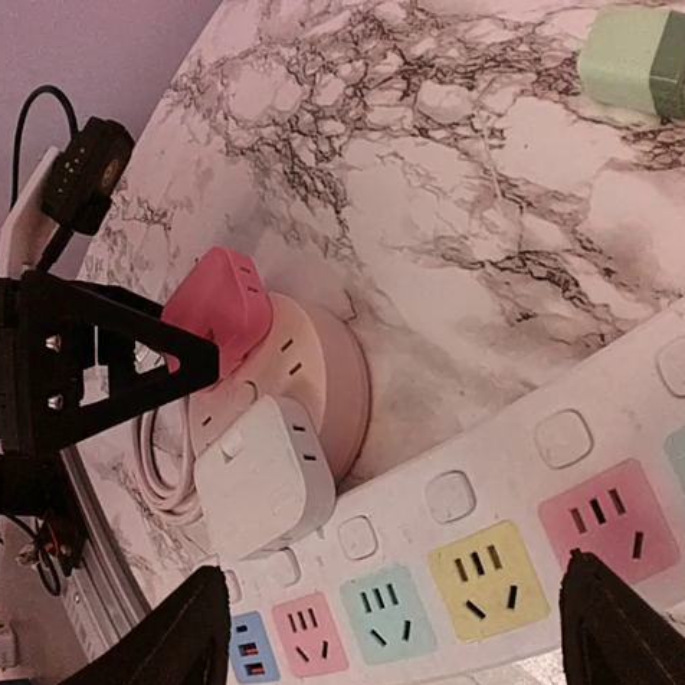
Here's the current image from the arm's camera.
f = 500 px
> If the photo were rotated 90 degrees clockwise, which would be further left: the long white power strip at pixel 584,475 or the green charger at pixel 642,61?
The long white power strip
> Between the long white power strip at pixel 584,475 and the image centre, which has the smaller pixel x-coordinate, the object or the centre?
The centre
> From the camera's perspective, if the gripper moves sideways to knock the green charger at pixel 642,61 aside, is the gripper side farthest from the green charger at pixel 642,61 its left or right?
Left
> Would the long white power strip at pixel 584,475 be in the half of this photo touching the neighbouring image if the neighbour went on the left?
No
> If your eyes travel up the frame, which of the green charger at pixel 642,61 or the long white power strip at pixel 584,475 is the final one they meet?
The green charger
